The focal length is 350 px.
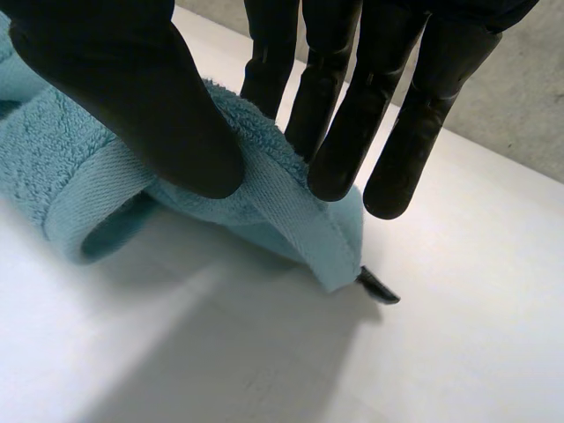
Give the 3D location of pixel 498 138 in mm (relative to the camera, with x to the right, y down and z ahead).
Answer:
(357, -114, 561)

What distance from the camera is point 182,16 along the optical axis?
2.191ft

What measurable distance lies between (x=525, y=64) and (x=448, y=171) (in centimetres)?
21.8

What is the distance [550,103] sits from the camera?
51.1 centimetres

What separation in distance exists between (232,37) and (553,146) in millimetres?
572

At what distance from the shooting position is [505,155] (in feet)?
1.859

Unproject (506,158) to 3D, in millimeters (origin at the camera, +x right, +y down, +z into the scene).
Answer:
(357, -79, 540)

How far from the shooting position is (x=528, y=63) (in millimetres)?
503

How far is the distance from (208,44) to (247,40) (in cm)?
10.0

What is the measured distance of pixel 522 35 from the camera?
1.615 ft

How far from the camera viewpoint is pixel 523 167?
20.85 inches

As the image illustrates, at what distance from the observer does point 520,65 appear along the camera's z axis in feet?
1.666

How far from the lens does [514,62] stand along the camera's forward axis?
0.509 metres

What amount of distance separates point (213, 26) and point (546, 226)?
635 mm

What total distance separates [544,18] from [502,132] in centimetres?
16.0

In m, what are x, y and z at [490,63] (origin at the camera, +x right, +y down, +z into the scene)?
(0.321, -0.221, 0.522)

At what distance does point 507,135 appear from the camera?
0.552m
